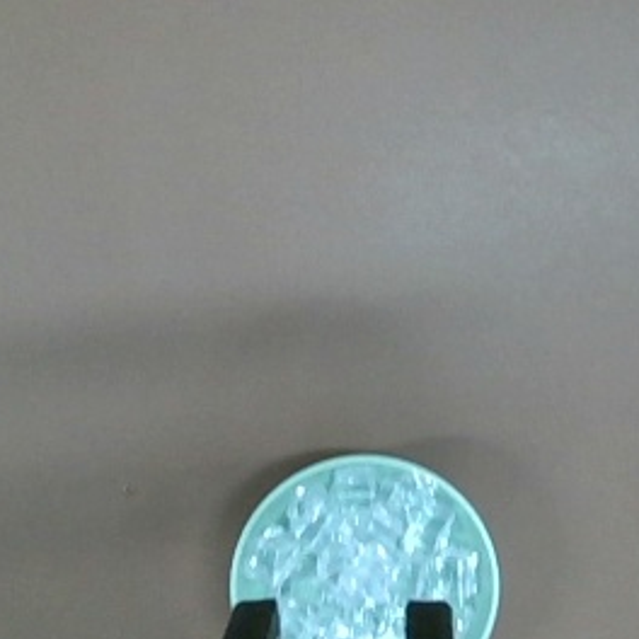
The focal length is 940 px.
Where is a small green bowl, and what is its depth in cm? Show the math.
Location: (378, 560)
Edge pixels: (230, 594), (492, 549)
Apparent size = sqrt((492 - 230)**2 + (594 - 549)**2) = 266 px
Real size ~ 13.4 cm
Distance = focal length * real size / apparent size = 940 * 13.4 / 266 = 47.4 cm
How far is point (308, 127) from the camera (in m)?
0.498
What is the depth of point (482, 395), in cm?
51.1
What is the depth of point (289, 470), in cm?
51.2
